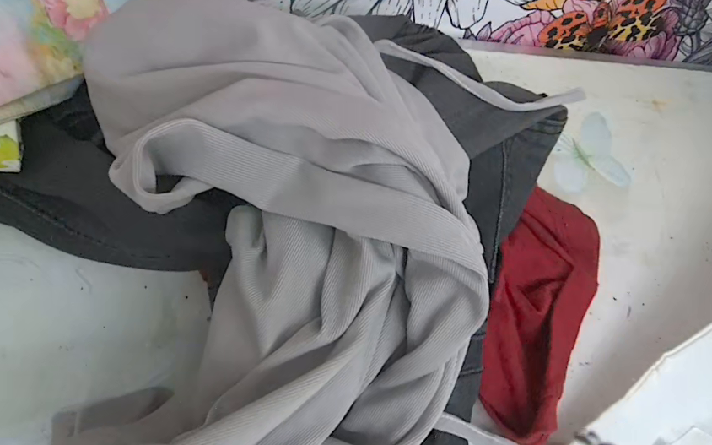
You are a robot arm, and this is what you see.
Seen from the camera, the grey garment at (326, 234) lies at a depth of 0.26 metres.
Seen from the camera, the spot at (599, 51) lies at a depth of 0.64 metres.
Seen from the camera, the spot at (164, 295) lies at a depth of 0.36 metres.
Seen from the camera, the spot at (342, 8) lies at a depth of 0.52 metres.
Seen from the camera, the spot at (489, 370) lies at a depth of 0.38 metres.
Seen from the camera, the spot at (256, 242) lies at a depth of 0.27 metres.
